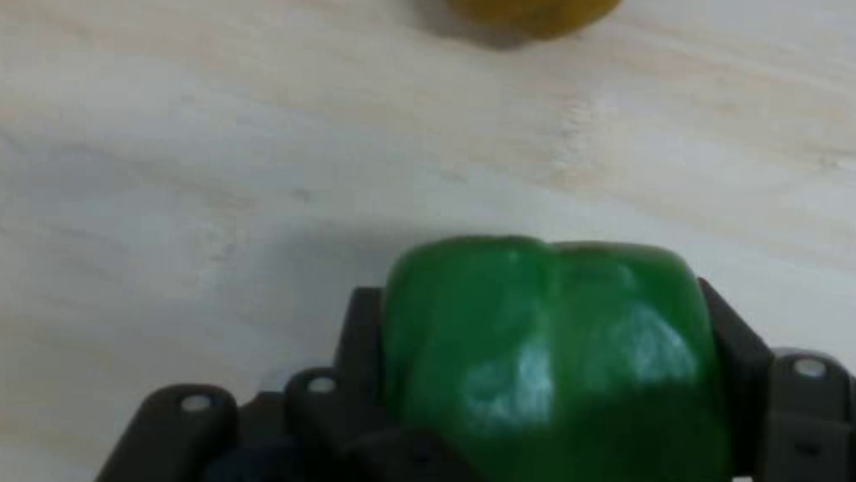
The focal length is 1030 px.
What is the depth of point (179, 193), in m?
0.254
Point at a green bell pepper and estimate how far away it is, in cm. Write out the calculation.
Pixel: (555, 360)
Endpoints: (385, 367), (717, 361)
Apparent size = sqrt((717 - 385)^2 + (367 - 361)^2) = 332 px
Physical size ≈ 5.1 cm
Distance from the camera = focal length * physical size / apparent size = 1030 * 5.1 / 332 = 15.8 cm
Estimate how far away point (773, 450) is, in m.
0.117
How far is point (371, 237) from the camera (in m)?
0.252
